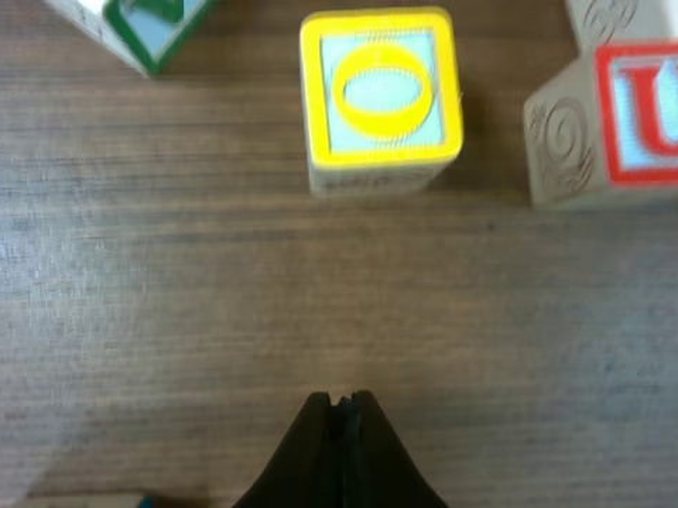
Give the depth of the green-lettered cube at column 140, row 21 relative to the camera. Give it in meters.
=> 0.098 m, roughly.
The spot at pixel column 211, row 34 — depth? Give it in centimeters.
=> Estimated at 11.8 cm.
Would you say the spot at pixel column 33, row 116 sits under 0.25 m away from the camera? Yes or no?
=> yes
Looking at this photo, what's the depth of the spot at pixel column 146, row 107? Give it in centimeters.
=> Close to 11.6 cm.
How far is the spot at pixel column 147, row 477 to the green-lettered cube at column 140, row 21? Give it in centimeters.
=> That's roughly 10.5 cm.
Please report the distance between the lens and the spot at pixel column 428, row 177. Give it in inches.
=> The depth is 4.1 in.
